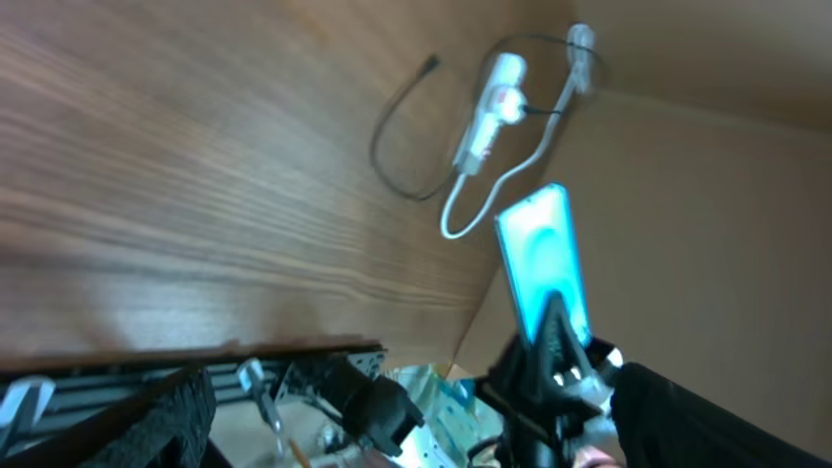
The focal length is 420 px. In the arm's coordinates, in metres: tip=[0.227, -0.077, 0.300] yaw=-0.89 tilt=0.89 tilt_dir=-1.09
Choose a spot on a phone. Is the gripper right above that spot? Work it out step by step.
Phone: pixel (536, 233)
Where the gripper would land: (26, 99)
Gap right in the picture: about 0.203 m
Gap up in the picture: about -0.089 m
Picture right, in the arm's axes = (cos(yaw), sin(yaw)) = (cos(-0.89), sin(-0.89)) = (0.629, -0.777)
Picture up, in the arm's axes = (-sin(yaw), cos(yaw)) = (0.777, 0.629)
Move = gap right * picture right + gap up * picture up = 0.203 * (0.629, -0.777) + (-0.089) * (0.777, 0.629) = (0.059, -0.214) m
Goal = tip + move = (0.227, -0.077) + (0.059, -0.214) = (0.286, -0.291) m
Length of the move = sqrt(0.059^2 + (-0.214)^2) = 0.222 m
Lined up (within 0.02 m)? 0.222 >= 0.02, so no
